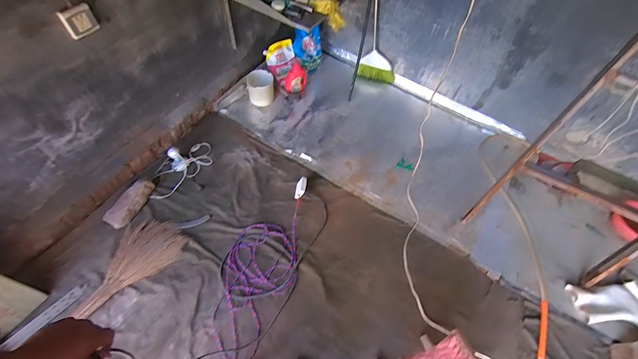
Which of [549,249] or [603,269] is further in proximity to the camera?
[549,249]

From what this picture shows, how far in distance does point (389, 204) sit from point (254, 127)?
88.4 centimetres

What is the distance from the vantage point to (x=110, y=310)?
115.4cm

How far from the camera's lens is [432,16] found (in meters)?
1.610

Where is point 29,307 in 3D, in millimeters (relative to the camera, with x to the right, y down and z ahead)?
(-1095, 483, 1098)

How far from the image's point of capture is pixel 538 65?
151.2 cm

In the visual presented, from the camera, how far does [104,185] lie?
134.5 centimetres

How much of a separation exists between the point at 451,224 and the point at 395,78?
1.046 m

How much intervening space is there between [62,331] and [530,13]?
6.519 feet

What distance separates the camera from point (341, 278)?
1284 millimetres

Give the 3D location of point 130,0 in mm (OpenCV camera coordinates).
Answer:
(-713, -680, 1102)

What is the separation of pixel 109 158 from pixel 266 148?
2.387 feet

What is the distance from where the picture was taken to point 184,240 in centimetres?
131.8

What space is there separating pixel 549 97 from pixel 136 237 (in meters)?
2.206

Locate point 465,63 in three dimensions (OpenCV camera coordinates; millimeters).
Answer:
(859, -680, 1708)

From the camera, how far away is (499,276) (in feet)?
4.368

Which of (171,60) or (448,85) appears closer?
(171,60)

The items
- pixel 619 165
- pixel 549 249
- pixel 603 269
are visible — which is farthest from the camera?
pixel 619 165

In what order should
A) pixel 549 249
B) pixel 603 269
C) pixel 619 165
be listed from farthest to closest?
pixel 619 165 → pixel 549 249 → pixel 603 269

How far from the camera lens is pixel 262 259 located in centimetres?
130.9

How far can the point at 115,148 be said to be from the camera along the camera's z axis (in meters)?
1.337

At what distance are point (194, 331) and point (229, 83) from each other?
50.58 inches

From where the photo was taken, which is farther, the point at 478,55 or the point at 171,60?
the point at 478,55
